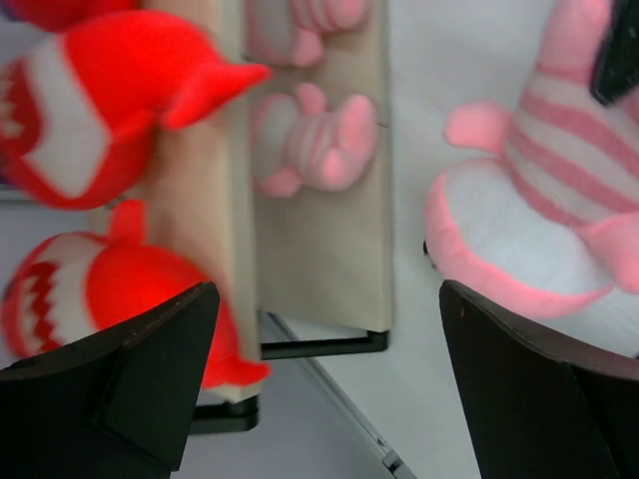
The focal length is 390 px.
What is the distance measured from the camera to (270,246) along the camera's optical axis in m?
0.537

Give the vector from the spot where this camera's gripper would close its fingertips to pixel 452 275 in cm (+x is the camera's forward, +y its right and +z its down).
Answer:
(7.4, 7.3, 0.1)

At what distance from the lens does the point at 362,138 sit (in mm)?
385

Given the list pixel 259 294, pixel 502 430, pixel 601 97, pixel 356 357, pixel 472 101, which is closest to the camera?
pixel 502 430

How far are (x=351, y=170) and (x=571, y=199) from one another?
22.4 centimetres

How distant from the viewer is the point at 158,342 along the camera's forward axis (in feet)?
0.324

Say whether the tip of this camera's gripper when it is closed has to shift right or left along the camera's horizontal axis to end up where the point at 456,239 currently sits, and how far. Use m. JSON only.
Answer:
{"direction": "right", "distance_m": 0.073}

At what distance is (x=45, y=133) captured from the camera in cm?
24.1

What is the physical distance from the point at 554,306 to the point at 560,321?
177mm

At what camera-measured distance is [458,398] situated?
1.349 feet

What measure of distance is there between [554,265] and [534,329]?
0.119 meters

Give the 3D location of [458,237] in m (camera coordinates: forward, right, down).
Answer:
(0.217, 0.075, -0.002)

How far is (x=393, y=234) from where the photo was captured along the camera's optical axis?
0.446 metres

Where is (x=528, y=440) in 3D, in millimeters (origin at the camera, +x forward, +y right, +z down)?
(82, 44, 43)

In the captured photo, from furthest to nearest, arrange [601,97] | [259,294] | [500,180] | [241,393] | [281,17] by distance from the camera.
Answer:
[259,294]
[281,17]
[241,393]
[500,180]
[601,97]

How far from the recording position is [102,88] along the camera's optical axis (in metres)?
0.234

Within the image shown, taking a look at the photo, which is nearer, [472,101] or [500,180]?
[500,180]

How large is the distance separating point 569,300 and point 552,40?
0.407ft

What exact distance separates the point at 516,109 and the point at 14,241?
2.160 feet

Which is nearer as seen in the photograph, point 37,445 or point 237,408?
point 37,445

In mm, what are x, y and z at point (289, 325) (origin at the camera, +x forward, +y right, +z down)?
(560, -51, 123)

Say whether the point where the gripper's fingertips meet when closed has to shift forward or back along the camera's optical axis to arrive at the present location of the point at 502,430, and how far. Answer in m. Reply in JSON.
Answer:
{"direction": "back", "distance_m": 0.054}

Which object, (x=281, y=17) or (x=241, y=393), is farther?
(x=281, y=17)

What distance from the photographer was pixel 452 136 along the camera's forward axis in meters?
0.227

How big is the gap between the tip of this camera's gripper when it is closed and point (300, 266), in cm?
35.8

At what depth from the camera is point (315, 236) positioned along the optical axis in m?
0.488

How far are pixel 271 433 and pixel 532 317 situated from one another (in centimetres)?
40.4
